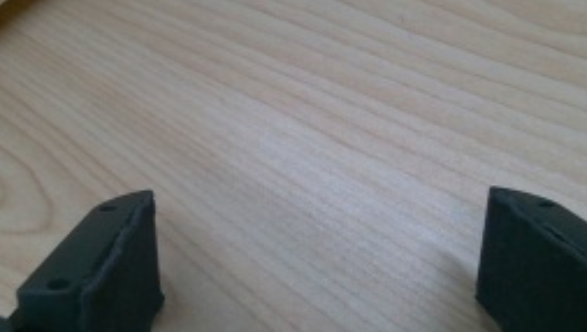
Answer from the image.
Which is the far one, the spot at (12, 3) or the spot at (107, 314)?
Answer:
The spot at (12, 3).
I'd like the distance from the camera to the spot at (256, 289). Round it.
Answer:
About 0.11 metres.
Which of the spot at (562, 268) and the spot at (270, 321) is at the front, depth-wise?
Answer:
The spot at (562, 268).
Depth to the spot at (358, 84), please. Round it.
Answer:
About 0.14 metres.
